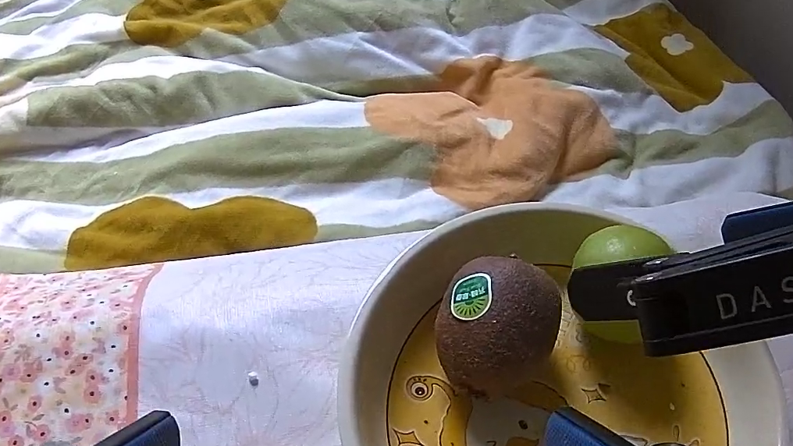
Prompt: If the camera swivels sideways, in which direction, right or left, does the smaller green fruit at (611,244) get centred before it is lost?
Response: right

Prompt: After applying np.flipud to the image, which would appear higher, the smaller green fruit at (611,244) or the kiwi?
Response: the kiwi

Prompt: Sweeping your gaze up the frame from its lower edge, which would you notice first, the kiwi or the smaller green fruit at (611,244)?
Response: the kiwi

